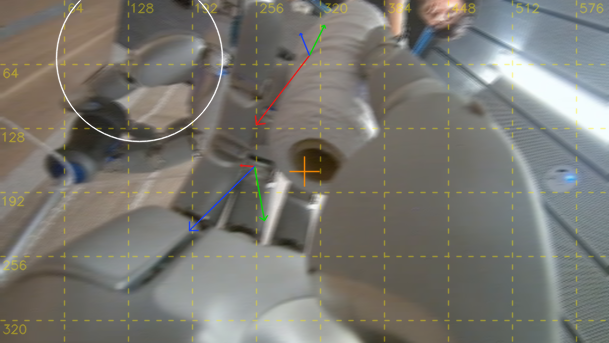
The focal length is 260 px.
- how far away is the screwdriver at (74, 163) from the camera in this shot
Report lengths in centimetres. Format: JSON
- {"value_cm": 21.1}
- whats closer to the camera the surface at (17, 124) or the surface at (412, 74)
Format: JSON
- {"value": "surface at (412, 74)"}
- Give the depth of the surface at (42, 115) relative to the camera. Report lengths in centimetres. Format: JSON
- {"value_cm": 54.7}
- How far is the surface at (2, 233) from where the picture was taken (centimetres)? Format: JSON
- {"value_cm": 44.3}
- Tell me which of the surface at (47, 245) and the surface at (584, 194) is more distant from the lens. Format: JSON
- {"value": "surface at (584, 194)"}
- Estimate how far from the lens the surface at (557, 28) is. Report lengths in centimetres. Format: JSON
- {"value_cm": 111.1}
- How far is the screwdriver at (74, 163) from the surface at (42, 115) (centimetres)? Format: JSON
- {"value_cm": 49.4}
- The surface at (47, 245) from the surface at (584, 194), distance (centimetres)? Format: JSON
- {"value_cm": 142.5}
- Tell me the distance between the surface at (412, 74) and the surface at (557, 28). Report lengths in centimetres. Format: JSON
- {"value_cm": 154.3}
